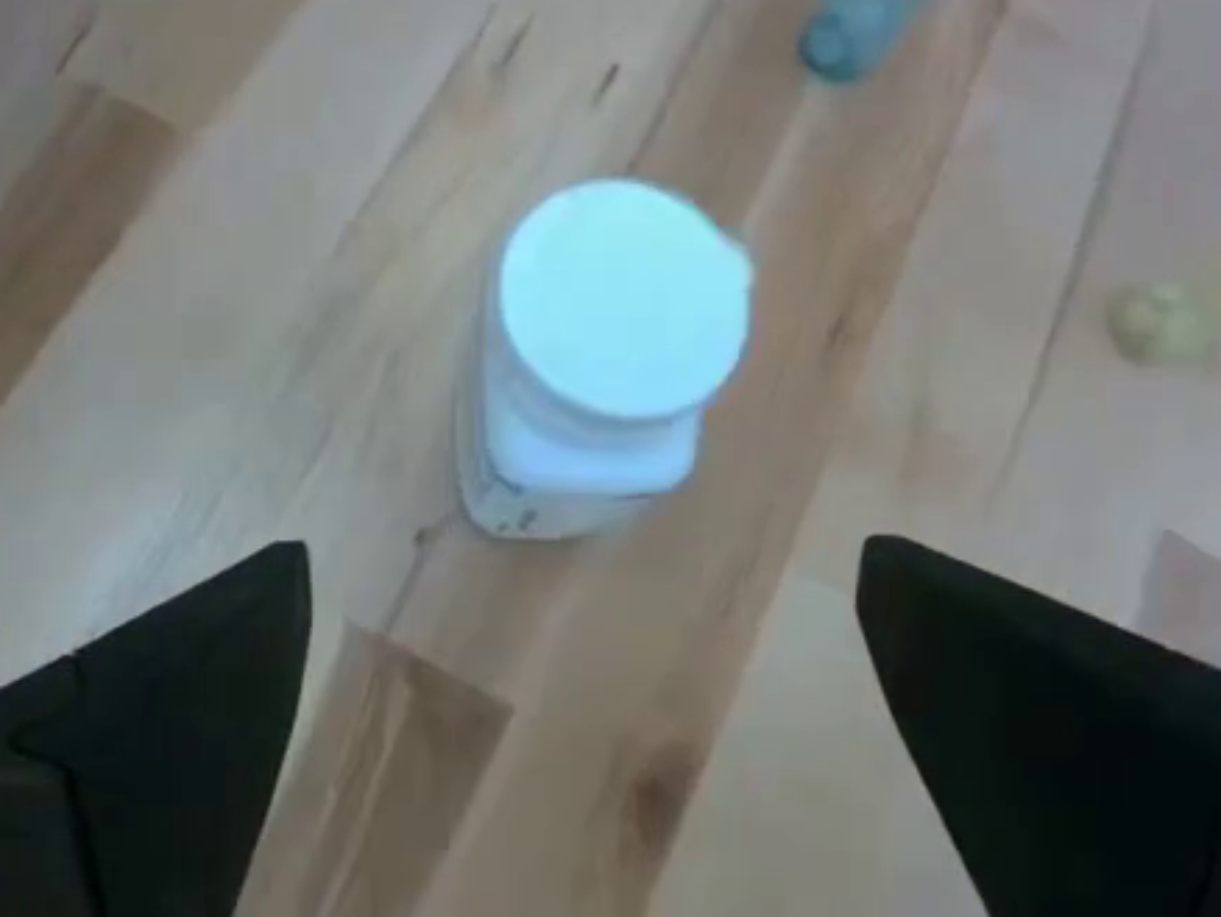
Would you mind estimating how wide the round white cap seen at 625,274 is?

About 4 centimeters across.

